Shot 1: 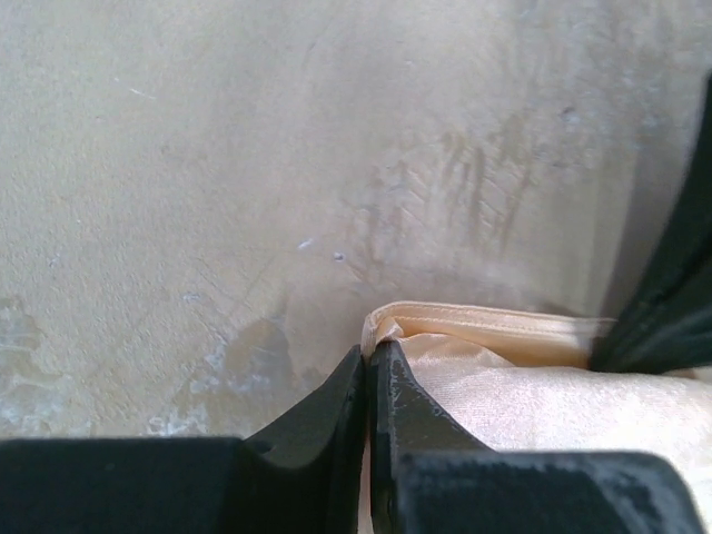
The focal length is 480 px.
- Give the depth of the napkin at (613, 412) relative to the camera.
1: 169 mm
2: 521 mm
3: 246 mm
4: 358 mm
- 1
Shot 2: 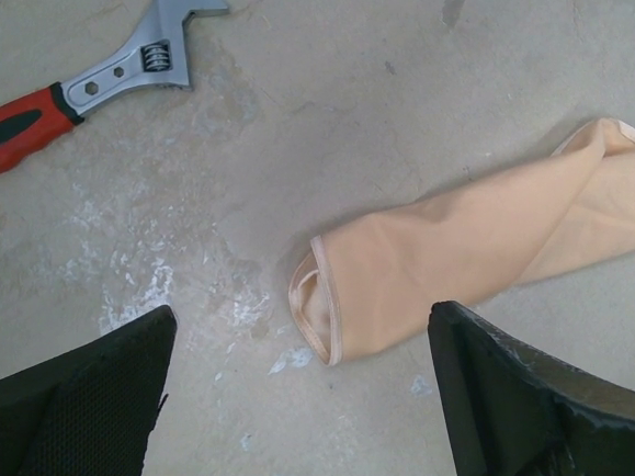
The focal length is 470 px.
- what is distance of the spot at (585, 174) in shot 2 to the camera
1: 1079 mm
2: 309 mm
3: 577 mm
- 2
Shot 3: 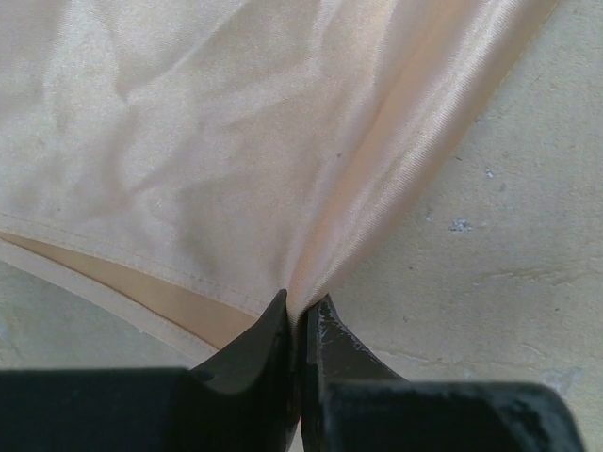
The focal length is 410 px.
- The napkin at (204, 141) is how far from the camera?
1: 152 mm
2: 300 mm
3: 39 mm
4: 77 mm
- 1
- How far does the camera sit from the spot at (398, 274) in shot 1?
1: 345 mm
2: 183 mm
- 2
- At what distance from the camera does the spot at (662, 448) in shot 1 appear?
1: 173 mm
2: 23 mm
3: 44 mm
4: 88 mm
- 1
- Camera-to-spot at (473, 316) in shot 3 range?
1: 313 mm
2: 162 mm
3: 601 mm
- 2
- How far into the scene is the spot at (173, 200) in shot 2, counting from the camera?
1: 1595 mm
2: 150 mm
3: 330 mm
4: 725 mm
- 3
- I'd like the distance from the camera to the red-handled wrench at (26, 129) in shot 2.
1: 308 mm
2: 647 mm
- 1
